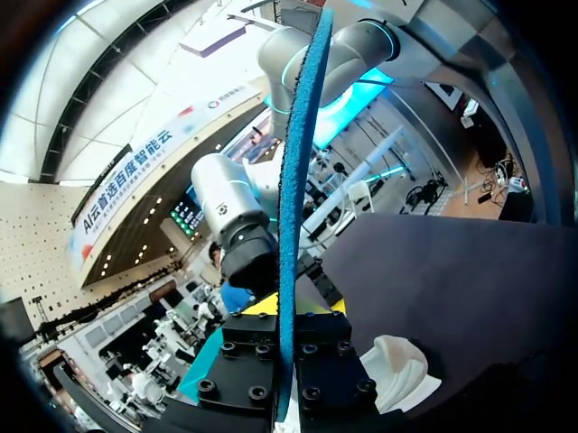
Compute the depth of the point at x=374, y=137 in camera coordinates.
3.29 m
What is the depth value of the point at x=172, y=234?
6.92 m
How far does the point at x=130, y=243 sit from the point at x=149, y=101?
5.47 m
